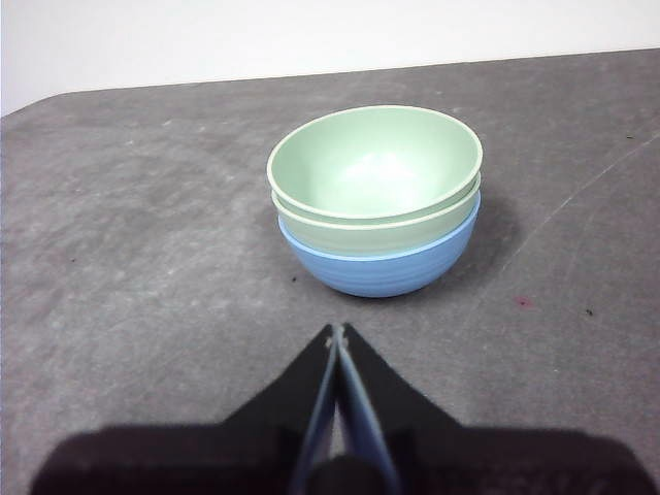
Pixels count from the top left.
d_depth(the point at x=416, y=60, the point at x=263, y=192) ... 10 inches
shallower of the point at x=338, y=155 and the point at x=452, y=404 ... the point at x=452, y=404
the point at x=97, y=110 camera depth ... 32 inches
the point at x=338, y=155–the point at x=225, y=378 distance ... 7 inches
